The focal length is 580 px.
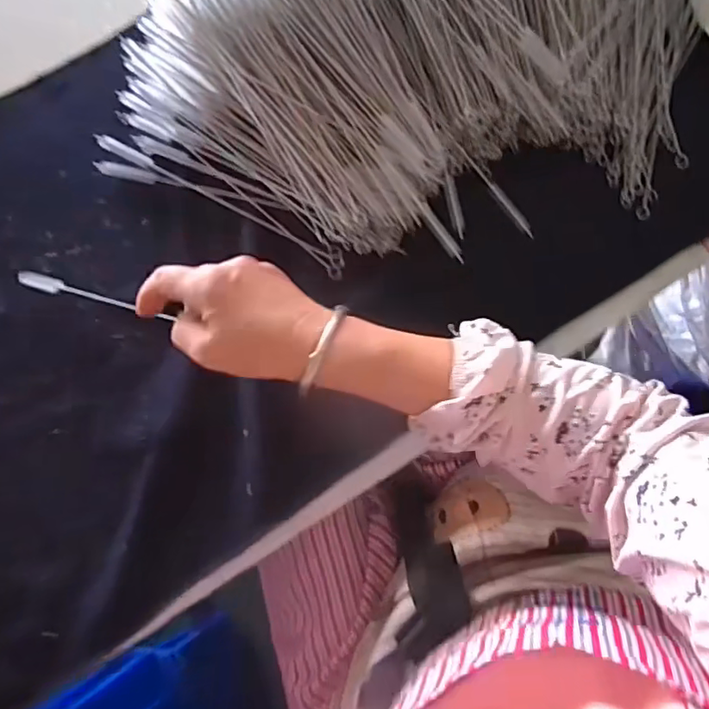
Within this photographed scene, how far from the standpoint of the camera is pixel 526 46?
17.20 inches

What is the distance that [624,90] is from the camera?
449 mm

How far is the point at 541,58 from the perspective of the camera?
43.5 centimetres

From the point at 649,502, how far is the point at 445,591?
205mm

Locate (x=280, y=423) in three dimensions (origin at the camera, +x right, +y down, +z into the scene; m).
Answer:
(-0.053, 0.051, 0.477)

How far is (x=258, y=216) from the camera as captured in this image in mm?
495

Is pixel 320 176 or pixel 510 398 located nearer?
pixel 510 398

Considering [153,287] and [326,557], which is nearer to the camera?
[153,287]

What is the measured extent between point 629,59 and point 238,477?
0.473 m

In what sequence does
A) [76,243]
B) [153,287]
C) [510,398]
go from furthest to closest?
1. [76,243]
2. [153,287]
3. [510,398]

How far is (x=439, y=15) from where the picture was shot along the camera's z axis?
44.9cm

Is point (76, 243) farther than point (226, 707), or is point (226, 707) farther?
point (226, 707)

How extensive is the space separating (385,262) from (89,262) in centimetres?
25.1

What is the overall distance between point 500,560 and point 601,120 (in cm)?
36.9

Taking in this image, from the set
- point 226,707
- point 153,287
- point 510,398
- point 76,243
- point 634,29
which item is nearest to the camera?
point 510,398

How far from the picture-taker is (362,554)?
1.650ft

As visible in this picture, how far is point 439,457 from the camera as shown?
521 mm

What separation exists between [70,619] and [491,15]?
56.1 cm

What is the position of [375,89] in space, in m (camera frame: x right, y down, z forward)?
(0.018, -0.216, 0.448)

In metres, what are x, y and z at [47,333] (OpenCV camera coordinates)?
(-0.238, -0.022, 0.505)

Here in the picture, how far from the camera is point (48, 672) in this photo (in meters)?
0.471

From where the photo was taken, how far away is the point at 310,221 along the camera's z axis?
18.69 inches

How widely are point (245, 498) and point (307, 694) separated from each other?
16.5 centimetres
